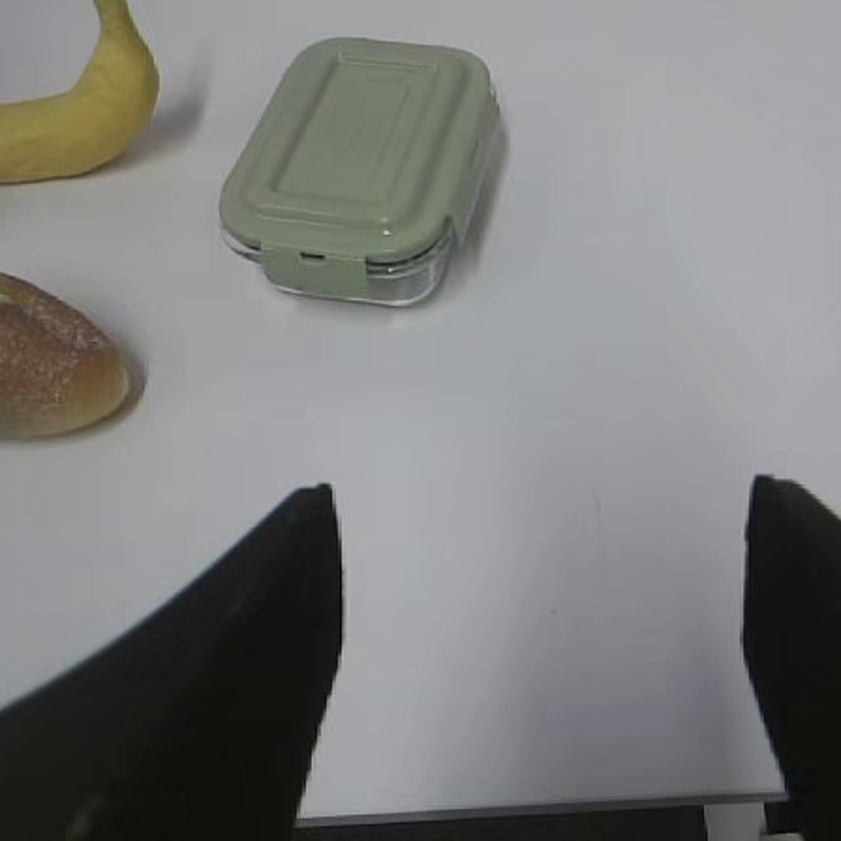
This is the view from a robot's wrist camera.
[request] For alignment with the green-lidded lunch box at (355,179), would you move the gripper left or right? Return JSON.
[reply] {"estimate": "left"}
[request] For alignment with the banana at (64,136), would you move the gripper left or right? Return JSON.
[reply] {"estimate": "left"}
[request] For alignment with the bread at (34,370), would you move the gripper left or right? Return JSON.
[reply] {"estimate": "left"}
